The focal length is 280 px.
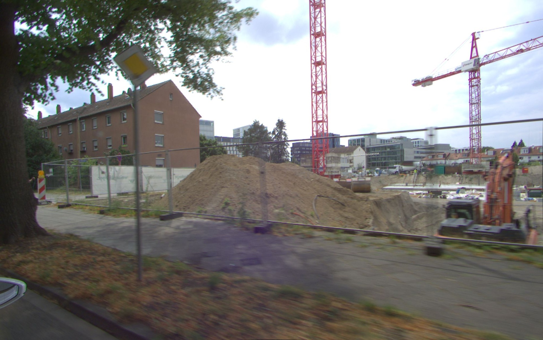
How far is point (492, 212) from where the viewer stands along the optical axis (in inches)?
459

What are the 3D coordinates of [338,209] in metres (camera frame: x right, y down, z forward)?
(3.96, 1.96, 16.45)

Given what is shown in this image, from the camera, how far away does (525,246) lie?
8.64 meters

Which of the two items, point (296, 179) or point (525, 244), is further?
point (296, 179)

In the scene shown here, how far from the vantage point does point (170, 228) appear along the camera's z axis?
23.0ft

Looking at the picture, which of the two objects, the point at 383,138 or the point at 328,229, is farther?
the point at 328,229

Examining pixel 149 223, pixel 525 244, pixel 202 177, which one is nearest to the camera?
pixel 149 223

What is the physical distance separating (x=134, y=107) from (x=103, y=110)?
37779 mm

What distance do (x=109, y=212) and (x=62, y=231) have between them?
2.80 meters

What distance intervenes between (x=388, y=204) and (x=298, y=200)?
27.4 feet

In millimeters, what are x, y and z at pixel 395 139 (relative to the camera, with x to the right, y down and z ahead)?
(2177, -596, 4879)

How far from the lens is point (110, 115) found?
34.9m

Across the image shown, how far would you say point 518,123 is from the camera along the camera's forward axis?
401 cm

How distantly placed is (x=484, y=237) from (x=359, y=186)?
1404 cm

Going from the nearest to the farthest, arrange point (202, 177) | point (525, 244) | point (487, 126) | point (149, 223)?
point (487, 126)
point (149, 223)
point (525, 244)
point (202, 177)

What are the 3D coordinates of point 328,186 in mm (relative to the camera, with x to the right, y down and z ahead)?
(3785, 712, 18685)

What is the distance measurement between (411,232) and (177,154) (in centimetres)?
2833

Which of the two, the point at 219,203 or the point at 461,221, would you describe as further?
the point at 219,203

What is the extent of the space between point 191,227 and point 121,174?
48.6 ft

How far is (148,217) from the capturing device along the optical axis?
8.91m

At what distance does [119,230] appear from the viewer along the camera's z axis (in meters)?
6.93

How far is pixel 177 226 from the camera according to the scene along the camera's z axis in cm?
716

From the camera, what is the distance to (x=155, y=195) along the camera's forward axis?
19.0 metres
